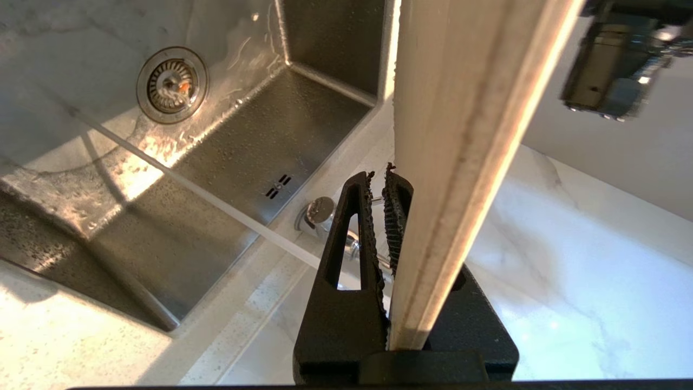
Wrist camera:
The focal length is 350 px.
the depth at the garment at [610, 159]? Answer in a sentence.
I can't see the garment here.
